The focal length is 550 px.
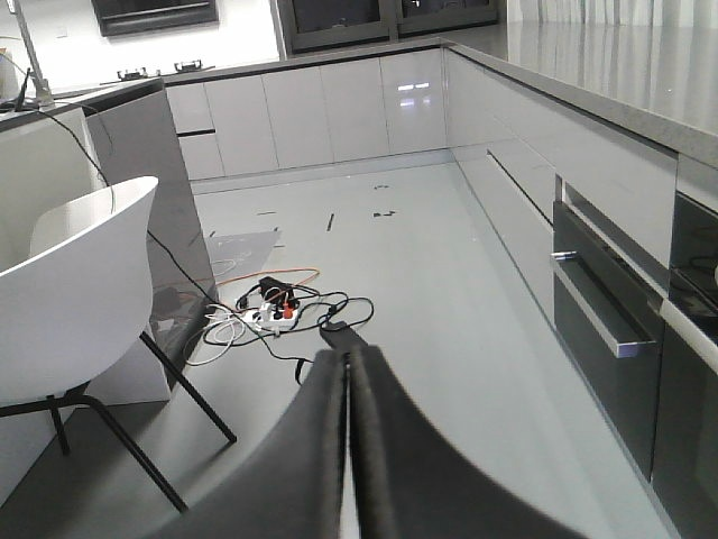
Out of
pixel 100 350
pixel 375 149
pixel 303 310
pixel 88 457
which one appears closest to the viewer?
pixel 100 350

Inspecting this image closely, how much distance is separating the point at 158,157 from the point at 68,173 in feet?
1.514

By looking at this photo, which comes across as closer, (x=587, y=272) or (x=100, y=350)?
(x=100, y=350)

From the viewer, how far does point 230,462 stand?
1437mm

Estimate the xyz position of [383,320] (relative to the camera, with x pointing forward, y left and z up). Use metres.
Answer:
(1.989, -0.133, -0.270)

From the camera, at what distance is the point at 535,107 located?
4.856 ft

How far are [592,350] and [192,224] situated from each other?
1.397 m

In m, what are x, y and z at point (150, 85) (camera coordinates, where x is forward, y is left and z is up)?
(1.812, 0.632, 0.517)

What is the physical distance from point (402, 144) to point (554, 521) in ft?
12.547

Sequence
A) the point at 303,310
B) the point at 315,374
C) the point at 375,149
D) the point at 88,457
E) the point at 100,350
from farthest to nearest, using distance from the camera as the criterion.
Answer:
the point at 375,149 → the point at 303,310 → the point at 88,457 → the point at 100,350 → the point at 315,374

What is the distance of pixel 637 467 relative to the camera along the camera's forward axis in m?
1.179

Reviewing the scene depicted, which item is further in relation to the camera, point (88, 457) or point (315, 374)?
point (88, 457)

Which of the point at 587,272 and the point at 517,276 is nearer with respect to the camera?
the point at 587,272

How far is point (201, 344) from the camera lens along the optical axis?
201.2 centimetres

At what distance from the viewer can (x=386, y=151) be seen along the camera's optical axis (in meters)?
3.822

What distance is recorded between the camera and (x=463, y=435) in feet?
4.657

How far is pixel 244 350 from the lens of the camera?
193.5 centimetres

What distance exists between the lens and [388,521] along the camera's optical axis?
0.199ft

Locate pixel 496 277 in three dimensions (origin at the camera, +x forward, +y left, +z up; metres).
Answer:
(2.179, -0.590, -0.127)

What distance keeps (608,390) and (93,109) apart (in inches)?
56.84

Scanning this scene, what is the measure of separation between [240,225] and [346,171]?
998 mm

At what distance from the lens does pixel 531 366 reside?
5.365ft

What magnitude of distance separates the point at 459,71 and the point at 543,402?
73.36 inches
